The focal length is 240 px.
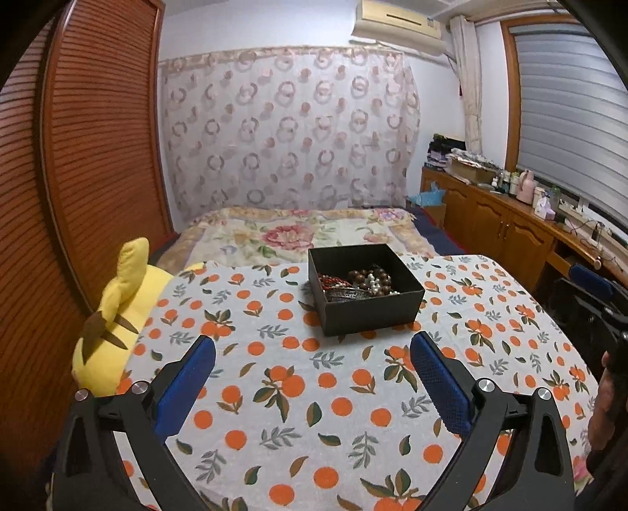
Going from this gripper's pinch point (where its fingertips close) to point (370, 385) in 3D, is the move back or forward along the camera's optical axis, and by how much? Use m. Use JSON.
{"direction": "forward", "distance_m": 0.097}

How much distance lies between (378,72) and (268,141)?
1.17 metres

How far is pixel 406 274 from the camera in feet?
1.03

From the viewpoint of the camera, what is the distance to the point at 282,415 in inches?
7.84

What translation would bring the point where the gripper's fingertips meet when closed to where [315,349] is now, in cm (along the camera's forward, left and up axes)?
(14.1, -0.3, -6.1)

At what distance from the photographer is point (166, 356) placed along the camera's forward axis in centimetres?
24.6

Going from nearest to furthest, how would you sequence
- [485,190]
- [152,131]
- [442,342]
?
[442,342], [152,131], [485,190]

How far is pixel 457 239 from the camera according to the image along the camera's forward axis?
5.505 ft

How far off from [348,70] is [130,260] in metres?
2.12

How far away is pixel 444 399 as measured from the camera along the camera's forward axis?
0.233ft

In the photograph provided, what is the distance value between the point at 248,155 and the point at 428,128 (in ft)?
5.58

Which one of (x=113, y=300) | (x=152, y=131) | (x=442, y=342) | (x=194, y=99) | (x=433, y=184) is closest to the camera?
(x=442, y=342)

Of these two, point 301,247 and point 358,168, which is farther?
point 358,168

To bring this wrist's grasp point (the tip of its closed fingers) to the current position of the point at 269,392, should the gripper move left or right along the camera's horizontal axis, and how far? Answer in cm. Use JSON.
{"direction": "left", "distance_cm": 4.5}

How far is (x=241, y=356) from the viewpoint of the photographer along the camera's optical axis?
258mm

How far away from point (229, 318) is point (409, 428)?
0.847 ft

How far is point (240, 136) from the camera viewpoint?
175.5 cm

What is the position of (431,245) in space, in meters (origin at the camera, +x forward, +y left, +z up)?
(1.105, -0.586, 0.111)

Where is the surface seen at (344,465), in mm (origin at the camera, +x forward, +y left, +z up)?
(155, -27, -170)

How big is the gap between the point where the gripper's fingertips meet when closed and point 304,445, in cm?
13.1

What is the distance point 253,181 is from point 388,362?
2.02m

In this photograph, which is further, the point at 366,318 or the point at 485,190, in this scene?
the point at 485,190

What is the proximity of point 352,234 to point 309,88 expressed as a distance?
4.592ft

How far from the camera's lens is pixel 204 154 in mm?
1778

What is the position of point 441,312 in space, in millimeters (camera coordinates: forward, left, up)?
(318, -189, -66)

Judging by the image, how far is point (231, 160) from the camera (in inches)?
72.86
